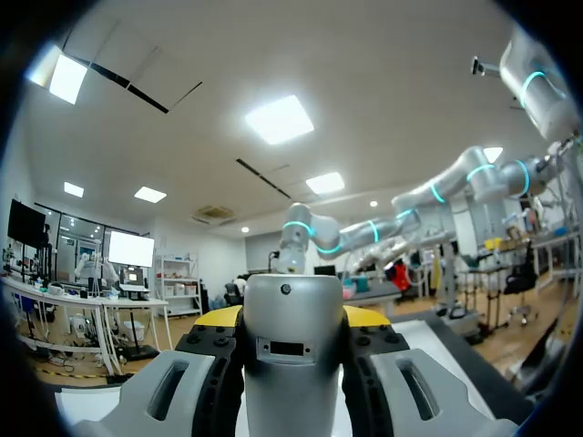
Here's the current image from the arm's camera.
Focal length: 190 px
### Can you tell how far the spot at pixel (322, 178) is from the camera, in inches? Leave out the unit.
133

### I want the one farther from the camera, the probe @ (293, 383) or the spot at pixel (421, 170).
spot at pixel (421, 170)

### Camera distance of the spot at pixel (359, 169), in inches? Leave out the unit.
123

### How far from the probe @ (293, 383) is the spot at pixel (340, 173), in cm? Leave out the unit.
342

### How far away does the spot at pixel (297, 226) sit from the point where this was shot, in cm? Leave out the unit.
66

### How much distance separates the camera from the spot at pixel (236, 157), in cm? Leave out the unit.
254

